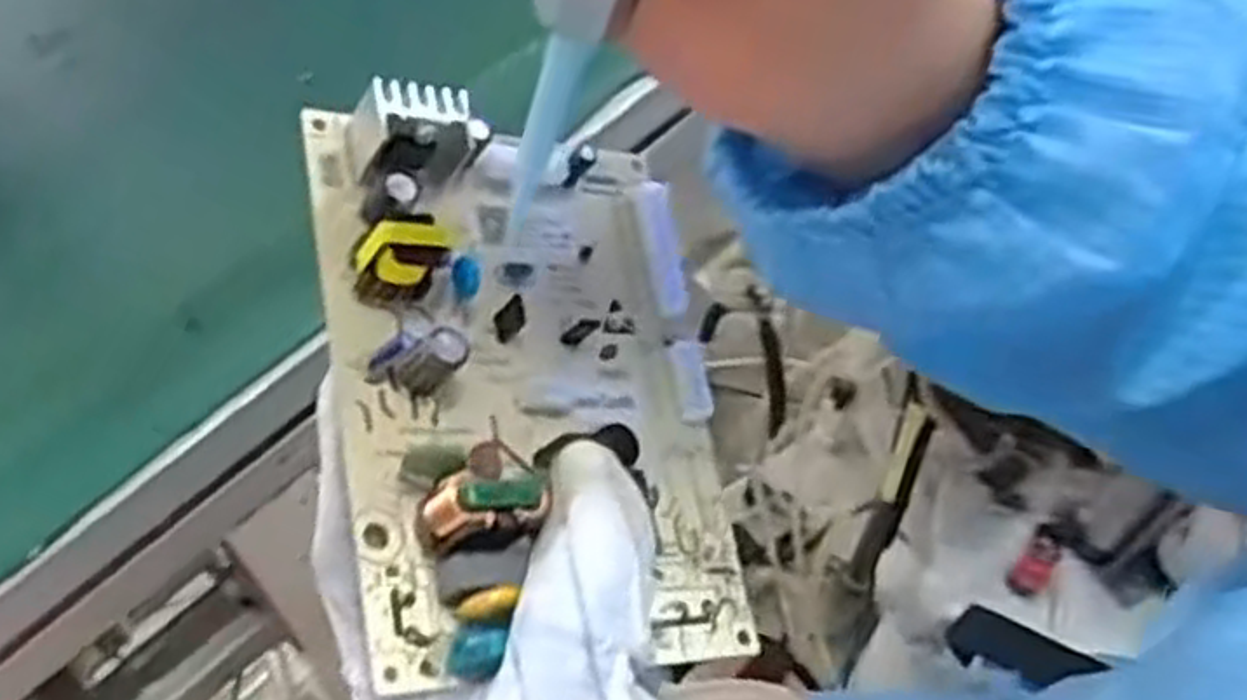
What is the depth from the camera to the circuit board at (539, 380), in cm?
28.2
